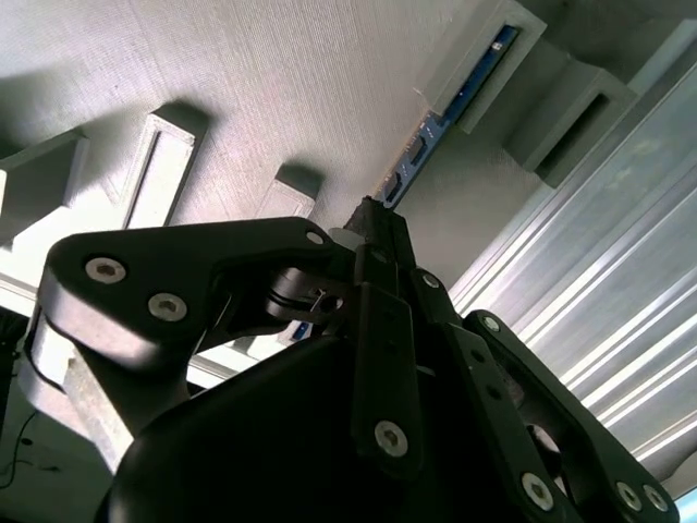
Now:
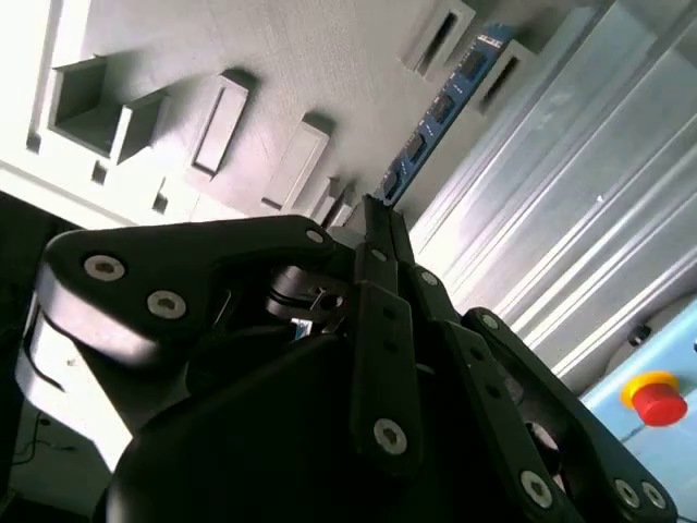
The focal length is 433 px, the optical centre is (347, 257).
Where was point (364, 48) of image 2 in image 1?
[366, 74]
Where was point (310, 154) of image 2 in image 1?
hidden
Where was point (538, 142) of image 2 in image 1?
[609, 205]
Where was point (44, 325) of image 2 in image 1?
on the gripper
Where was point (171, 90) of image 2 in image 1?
[88, 130]
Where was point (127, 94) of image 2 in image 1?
[27, 135]
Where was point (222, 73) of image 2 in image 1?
[159, 110]
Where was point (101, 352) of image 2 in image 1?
on the gripper
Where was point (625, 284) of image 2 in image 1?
out of view
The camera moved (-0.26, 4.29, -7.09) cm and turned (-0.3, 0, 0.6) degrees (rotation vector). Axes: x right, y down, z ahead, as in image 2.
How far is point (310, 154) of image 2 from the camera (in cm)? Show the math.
Match in image 1: hidden, so can't triangulate
Depth ≈ 23.7 cm
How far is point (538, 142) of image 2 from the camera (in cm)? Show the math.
Match in image 1: (609, 205)
Lens distortion: small
Corrected for the turn = (609, 205) rotated by (0.3, 0, -0.6) degrees = (609, 200)
Disparity in x = 609 - 538 = 71 px
Pixels from centre = 609 - 347 = 262 px
Depth = (focal length · move right - pixels from centre · move ahead) / disparity = (433 · (-0.26) - 262 · (-7.09)) / 71 = (-112.58 - (-1857.58)) / 71 = 1745 / 71 = 24.6 cm
